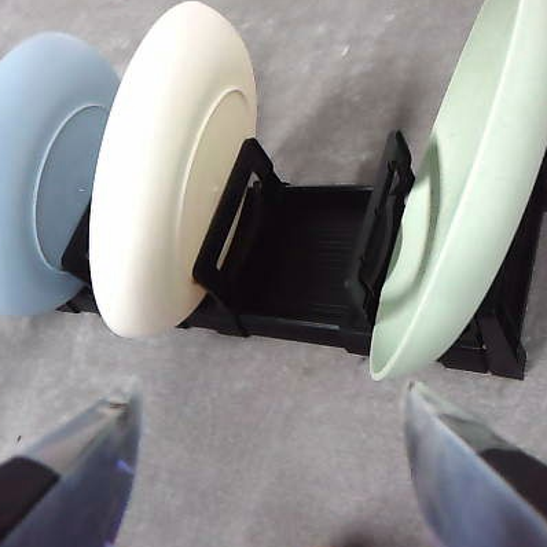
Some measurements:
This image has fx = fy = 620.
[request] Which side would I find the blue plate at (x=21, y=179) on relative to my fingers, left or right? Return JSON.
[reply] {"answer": "left"}
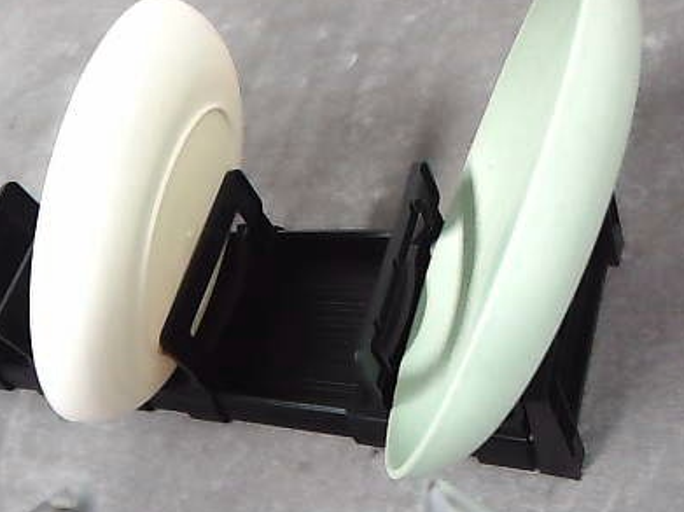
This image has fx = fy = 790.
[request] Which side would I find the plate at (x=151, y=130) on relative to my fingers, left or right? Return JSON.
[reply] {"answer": "left"}
